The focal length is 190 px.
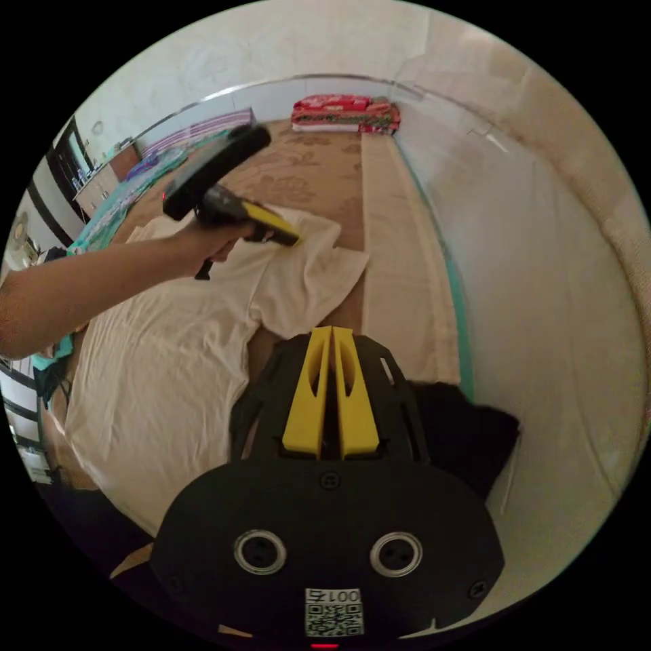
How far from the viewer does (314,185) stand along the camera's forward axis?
17.41 inches

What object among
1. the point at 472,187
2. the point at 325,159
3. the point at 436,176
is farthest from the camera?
the point at 325,159

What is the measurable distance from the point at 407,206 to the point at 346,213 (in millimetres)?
171

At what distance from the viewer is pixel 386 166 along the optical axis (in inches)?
19.52

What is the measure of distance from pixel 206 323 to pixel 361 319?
0.267m

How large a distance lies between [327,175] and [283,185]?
0.442 feet

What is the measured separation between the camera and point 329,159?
0.516 m

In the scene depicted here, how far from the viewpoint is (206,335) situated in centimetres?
29.1

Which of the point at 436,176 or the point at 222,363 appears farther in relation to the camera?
the point at 436,176

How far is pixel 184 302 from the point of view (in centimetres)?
31.7

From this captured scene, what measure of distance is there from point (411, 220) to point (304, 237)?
0.258m

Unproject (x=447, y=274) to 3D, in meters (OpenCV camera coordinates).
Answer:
(0.238, -0.114, 0.326)

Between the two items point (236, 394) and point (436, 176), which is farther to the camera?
point (436, 176)

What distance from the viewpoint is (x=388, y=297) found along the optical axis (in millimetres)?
310

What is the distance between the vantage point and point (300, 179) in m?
0.460

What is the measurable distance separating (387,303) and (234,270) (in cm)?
29.1

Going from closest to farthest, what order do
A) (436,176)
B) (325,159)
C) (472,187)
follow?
(472,187) → (436,176) → (325,159)

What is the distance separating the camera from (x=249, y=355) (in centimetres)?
28.2

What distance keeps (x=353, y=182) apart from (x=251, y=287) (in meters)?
0.425

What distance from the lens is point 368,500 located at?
0.128 feet

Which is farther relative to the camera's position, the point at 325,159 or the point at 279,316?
the point at 325,159

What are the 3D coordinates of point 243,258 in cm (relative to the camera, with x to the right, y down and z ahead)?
(-17.0, -14.7, 34.4)

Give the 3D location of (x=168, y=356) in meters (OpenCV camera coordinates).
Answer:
(-0.296, 0.046, 0.279)
